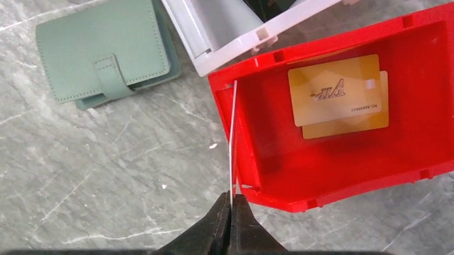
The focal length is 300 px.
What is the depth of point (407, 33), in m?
0.233
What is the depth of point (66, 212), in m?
0.317
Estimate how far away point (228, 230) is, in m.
0.098
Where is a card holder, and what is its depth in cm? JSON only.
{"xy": [104, 46], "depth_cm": 24.5}
